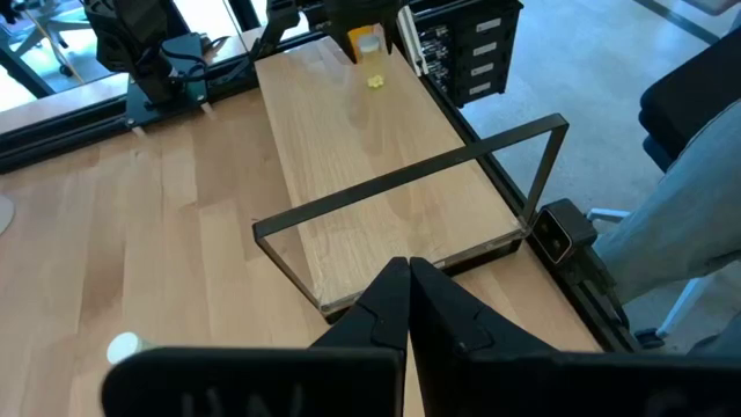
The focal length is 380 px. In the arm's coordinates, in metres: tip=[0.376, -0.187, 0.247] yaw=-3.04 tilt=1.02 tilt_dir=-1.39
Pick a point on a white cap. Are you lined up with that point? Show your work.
White cap: pixel (127, 337)
Where the gripper would land if lowered vertically: below the picture
Error right in the picture ~ -0.246 m
Error up in the picture ~ 0.058 m
Picture right, in the arm's axes = (cos(yaw), sin(yaw)) = (cos(-3.04), sin(-3.04)) = (-0.995, -0.101)
Picture up, in the arm's axes = (-sin(yaw), cos(yaw)) = (0.101, -0.995)
Move = error right * picture right + error up * picture up = -0.246 * (-0.995, -0.101) + 0.058 * (0.101, -0.995) = (0.251, -0.033) m
Target = tip + move = (0.376, -0.187) + (0.251, -0.033) = (0.627, -0.220) m
Length of the move = sqrt(0.251**2 + (-0.033)**2) = 0.253 m
Lined up (within 0.02 m)? 0.253 >= 0.02, so no
